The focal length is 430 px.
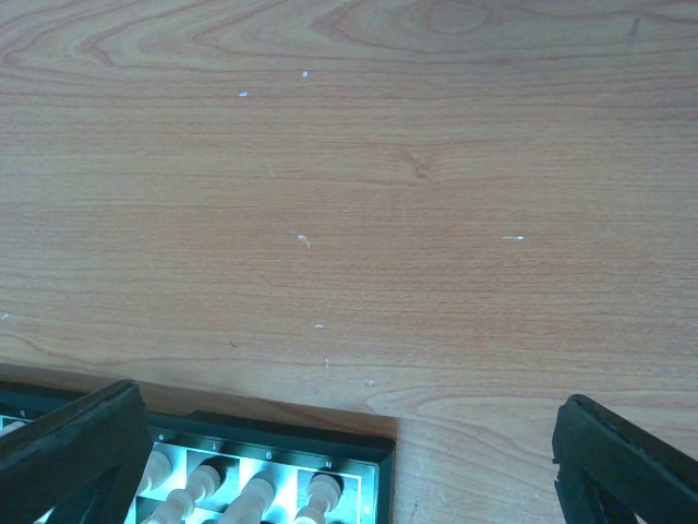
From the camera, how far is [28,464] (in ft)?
0.199

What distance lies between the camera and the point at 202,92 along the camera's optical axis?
234 mm

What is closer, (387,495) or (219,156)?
(387,495)

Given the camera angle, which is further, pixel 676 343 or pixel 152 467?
pixel 152 467

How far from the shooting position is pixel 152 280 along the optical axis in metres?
0.247

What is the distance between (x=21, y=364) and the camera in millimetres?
273

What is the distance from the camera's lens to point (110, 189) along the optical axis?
0.251 m

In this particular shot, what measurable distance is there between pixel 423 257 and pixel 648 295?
3.98 inches

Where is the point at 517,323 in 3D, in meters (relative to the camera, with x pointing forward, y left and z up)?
(0.202, -0.080, -0.030)

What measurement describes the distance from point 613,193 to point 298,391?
0.182 m

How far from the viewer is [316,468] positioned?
8.34 inches

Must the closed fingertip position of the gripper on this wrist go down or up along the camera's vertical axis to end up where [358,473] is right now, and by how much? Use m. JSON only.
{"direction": "down", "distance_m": 0.069}

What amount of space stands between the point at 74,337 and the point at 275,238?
0.148 metres

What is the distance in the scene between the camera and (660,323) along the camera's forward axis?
0.618 feet

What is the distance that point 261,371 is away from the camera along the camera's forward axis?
0.234 metres

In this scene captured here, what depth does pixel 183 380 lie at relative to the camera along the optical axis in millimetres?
246

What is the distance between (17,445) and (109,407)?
0.017 meters

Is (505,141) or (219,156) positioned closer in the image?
(505,141)

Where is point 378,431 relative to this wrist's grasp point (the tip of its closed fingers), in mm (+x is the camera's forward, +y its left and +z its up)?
(125, -14, -54)

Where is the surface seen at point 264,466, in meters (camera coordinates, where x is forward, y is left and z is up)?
(0.218, 0.044, -0.105)

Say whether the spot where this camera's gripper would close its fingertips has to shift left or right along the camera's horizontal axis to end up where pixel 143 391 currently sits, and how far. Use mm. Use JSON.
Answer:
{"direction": "left", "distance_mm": 45}

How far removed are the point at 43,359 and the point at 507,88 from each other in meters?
0.312

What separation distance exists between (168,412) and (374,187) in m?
0.176

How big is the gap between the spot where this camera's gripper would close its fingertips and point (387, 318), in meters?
0.123

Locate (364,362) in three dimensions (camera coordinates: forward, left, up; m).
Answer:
(0.220, -0.008, -0.052)
